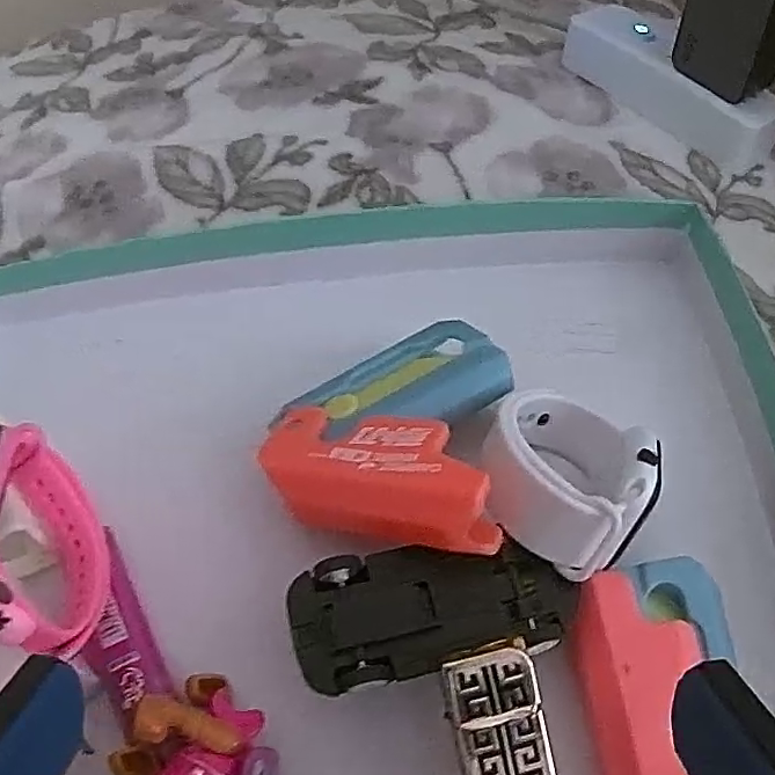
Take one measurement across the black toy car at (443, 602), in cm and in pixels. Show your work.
Physical size ≈ 7.2 cm
Endpoints: (289, 636), (563, 577)
Size in pixels = √((563 − 289)² + (636 − 577)²) = 280 px
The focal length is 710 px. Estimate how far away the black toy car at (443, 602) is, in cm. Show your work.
Depth = focal length × physical size ÷ size in pixels = 710 × 7.2 ÷ 280 = 18.3 cm
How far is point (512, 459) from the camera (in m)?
0.176
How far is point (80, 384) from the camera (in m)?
0.247
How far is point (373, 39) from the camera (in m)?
0.351
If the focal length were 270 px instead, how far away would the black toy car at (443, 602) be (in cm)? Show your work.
Depth = focal length × physical size ÷ size in pixels = 270 × 7.2 ÷ 280 = 6.9 cm
